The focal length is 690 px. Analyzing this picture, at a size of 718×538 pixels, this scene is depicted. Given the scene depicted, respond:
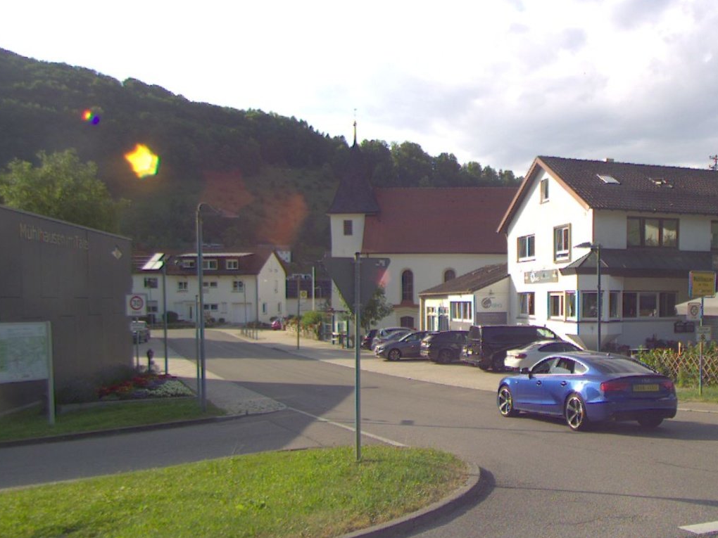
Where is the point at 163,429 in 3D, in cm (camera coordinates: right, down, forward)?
(-393, 320, 1505)

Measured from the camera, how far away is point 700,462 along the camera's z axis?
7.73 m

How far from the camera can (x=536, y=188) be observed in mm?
36002

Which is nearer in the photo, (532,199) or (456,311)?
(532,199)

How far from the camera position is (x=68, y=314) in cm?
2658

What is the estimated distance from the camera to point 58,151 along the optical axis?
6089cm

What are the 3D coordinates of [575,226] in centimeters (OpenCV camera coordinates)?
(1011, -201, 3154)

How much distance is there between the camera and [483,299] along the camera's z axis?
39.7 meters

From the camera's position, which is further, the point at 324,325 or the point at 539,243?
the point at 324,325

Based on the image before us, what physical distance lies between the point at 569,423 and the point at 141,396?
42.2ft

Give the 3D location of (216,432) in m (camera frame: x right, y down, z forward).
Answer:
(-2.71, 3.06, 14.01)

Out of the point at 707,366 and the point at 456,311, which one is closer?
the point at 707,366

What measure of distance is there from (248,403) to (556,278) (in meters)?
20.2

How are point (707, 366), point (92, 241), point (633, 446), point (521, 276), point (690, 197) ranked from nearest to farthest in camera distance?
point (633, 446), point (707, 366), point (92, 241), point (690, 197), point (521, 276)

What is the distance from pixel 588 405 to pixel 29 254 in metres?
18.8

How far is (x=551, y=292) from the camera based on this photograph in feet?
115

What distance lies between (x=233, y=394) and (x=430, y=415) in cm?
769

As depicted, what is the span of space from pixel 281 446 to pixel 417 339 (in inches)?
1108

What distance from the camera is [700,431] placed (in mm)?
10287

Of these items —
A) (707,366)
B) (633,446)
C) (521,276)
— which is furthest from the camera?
(521,276)

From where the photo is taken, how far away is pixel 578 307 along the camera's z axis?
29237 mm

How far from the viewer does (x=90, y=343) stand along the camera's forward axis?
28.5 metres

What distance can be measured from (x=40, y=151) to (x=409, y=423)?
5426cm
